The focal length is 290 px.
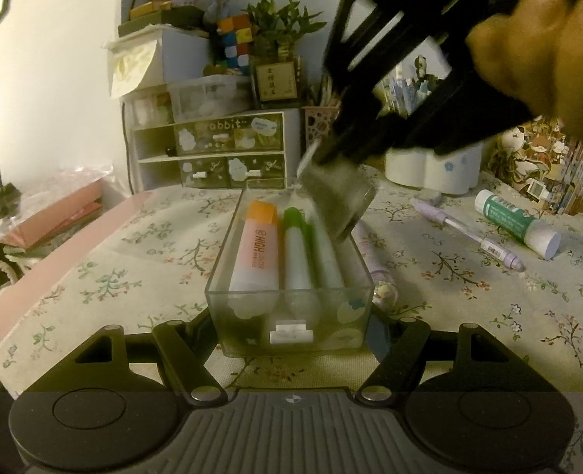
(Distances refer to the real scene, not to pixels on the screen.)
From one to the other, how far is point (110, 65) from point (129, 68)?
0.134 ft

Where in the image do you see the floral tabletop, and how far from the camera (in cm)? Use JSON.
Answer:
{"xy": [101, 267], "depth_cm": 21.1}

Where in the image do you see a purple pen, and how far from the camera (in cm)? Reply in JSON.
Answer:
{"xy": [467, 230], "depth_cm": 23.2}

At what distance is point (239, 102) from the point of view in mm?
350

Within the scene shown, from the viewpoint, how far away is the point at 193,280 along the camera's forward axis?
0.191m

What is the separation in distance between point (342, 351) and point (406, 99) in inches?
11.54

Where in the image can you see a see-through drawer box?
[290, 309]

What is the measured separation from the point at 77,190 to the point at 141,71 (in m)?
0.322

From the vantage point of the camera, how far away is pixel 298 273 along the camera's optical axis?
14.9 centimetres

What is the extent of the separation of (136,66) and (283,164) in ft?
0.711

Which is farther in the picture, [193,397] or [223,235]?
[223,235]

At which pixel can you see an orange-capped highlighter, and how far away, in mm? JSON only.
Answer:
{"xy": [253, 248], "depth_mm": 160}

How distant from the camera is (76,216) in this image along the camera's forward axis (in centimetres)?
45.7

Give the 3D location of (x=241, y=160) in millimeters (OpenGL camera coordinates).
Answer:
(-60, 93, -338)

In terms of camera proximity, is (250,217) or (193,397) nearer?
(193,397)

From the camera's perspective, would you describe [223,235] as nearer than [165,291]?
No

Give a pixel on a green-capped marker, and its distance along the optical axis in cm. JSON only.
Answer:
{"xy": [296, 251], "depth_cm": 16.8}

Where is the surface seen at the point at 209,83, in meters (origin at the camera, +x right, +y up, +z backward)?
(-0.092, 0.172, -0.282)

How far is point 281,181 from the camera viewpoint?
342 mm

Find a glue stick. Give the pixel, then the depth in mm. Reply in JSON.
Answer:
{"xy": [517, 222], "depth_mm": 214}

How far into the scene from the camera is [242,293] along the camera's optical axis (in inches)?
4.43

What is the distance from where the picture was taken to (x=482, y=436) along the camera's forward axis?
0.121 feet

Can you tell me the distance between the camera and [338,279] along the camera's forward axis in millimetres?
143
